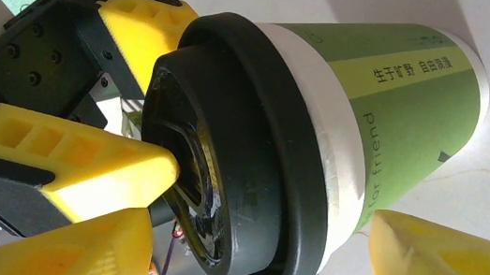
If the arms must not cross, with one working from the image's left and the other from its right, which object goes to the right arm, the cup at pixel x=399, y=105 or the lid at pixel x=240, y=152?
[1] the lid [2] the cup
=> [2] the cup
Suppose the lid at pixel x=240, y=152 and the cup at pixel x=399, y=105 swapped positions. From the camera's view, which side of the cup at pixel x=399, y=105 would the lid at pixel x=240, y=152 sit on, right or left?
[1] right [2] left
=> [1] right
